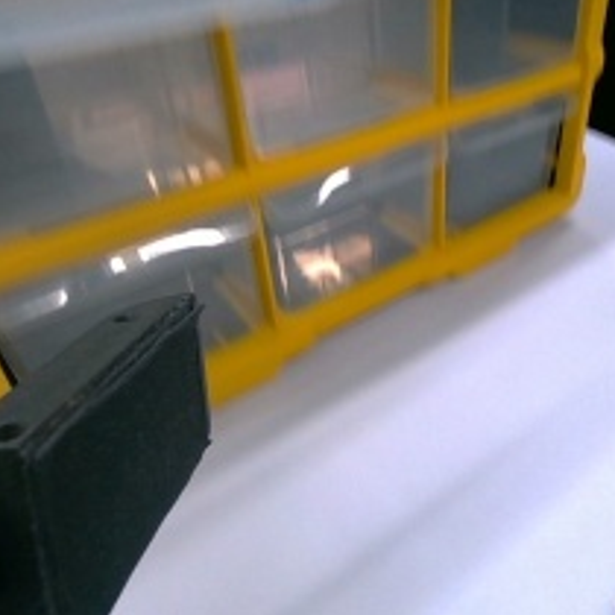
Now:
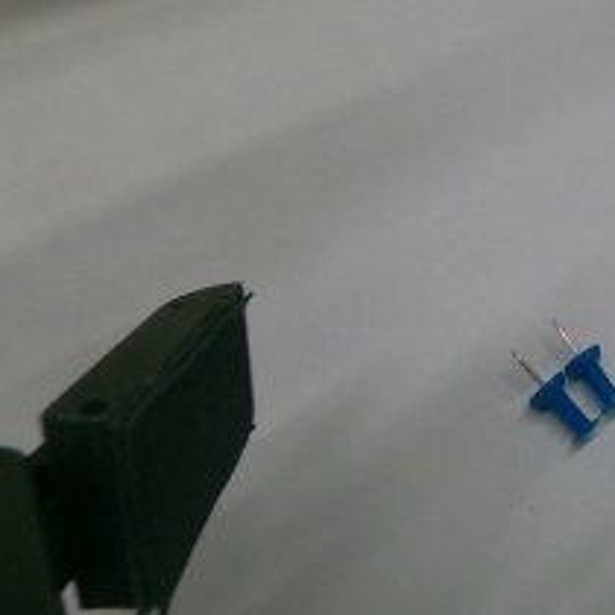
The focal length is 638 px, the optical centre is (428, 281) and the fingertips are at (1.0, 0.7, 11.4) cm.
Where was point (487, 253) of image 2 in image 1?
[588, 544]
